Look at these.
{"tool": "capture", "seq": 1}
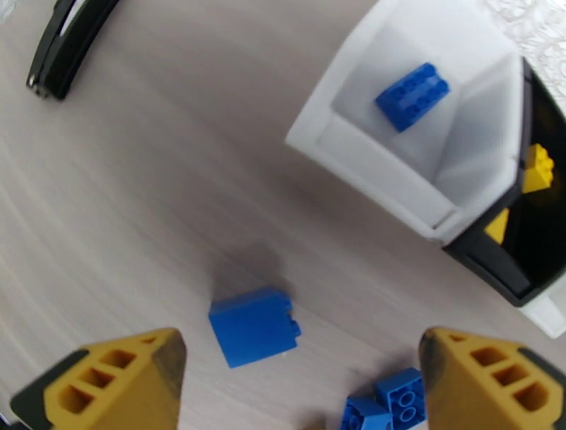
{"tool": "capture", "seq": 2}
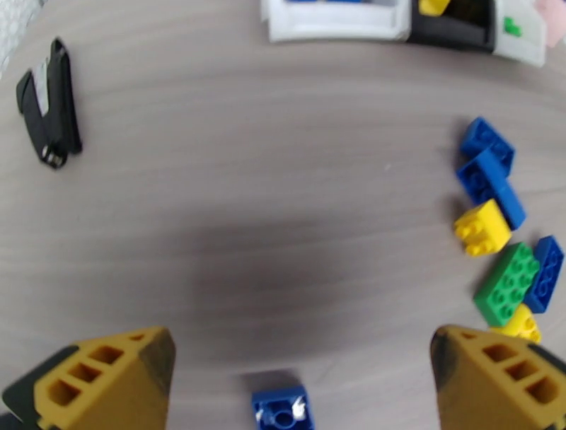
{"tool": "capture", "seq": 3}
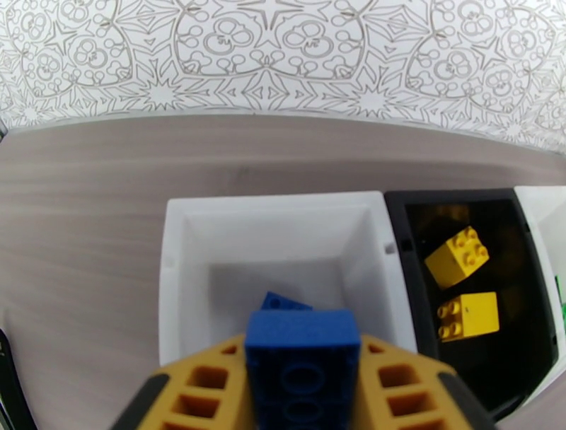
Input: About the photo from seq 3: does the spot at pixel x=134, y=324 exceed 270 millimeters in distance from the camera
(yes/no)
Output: No
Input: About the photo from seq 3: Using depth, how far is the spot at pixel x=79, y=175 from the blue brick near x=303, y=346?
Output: Approx. 292 millimeters
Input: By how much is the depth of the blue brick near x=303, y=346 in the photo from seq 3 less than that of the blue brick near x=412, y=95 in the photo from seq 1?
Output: 126 millimeters
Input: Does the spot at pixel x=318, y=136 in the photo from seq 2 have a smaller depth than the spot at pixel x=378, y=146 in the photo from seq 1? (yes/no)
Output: No
